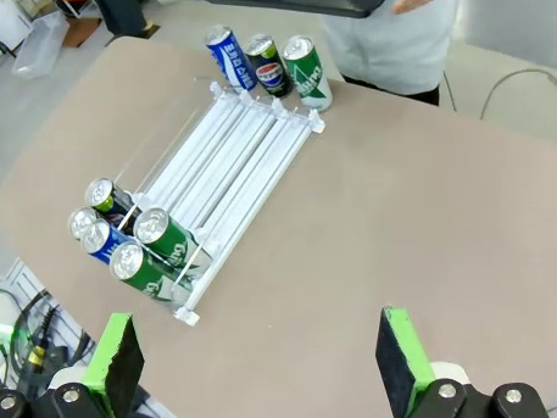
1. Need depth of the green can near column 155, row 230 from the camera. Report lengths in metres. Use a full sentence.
Relative to the camera, the green can near column 155, row 230 sits at a depth of 0.543 m.
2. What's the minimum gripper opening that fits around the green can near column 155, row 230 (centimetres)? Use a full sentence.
Edge to edge, the green can near column 155, row 230 spans 5.0 cm.
